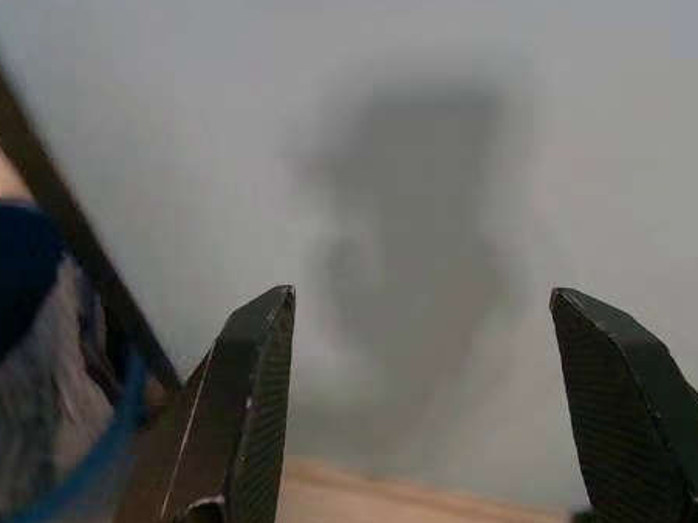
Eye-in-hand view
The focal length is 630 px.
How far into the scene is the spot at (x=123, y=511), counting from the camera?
I'd estimate 70 millimeters.

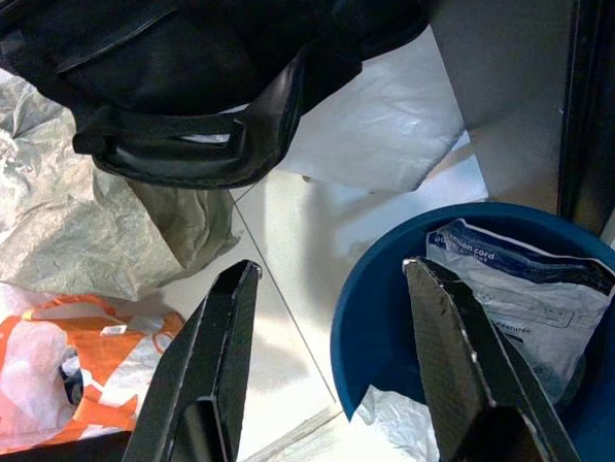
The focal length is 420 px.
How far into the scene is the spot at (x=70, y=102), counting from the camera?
I'd estimate 457 millimeters.

